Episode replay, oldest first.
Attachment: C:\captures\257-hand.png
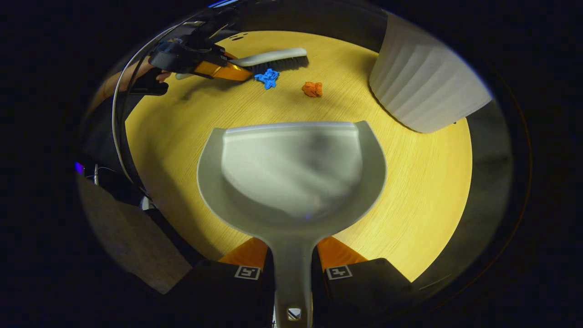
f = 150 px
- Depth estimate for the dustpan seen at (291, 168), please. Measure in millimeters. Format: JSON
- {"estimate_mm": 180}
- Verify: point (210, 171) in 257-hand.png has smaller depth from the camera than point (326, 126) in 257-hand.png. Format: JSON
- {"estimate": true}
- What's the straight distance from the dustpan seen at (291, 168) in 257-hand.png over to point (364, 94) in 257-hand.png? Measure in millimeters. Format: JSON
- {"estimate_mm": 218}
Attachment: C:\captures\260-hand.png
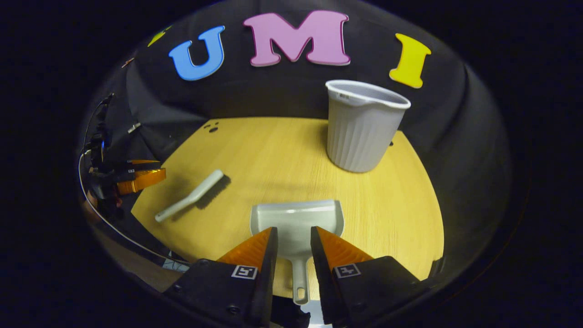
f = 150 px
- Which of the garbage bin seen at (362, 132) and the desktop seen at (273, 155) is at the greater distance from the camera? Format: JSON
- {"estimate": "desktop"}
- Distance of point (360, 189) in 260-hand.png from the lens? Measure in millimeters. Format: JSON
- {"estimate_mm": 372}
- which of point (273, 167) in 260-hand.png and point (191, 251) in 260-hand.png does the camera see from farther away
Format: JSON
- {"estimate": "point (273, 167) in 260-hand.png"}
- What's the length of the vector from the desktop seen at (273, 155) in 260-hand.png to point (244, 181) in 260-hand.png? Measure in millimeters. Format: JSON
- {"estimate_mm": 145}
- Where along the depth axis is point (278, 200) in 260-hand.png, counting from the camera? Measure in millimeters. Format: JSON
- {"estimate_mm": 375}
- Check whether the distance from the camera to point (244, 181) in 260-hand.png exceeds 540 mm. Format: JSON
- {"estimate": false}
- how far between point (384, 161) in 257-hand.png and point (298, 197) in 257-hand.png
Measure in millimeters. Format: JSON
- {"estimate_mm": 108}
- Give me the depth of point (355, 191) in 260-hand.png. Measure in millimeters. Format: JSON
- {"estimate_mm": 370}
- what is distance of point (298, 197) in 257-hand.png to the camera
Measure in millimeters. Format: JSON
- {"estimate_mm": 167}
